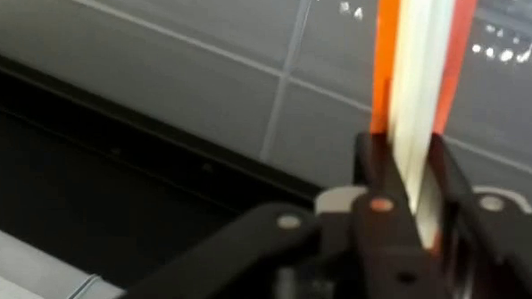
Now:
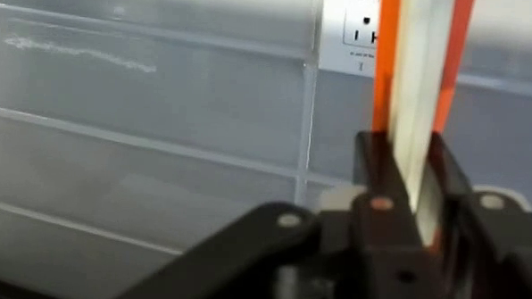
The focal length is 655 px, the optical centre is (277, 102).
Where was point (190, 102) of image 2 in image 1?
out of view
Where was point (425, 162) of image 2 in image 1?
on the gripper
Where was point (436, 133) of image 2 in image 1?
on the gripper
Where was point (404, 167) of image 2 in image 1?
on the gripper
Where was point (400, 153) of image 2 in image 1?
on the gripper
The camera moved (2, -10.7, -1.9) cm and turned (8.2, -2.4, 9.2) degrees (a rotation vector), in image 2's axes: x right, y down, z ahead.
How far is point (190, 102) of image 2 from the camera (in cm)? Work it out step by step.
Same point in image 1: out of view, so can't triangulate
Depth ≈ 57.1 cm
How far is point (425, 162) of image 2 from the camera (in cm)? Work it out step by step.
Same point in image 1: it moves with the camera, so can't triangulate
Depth ≈ 15.3 cm
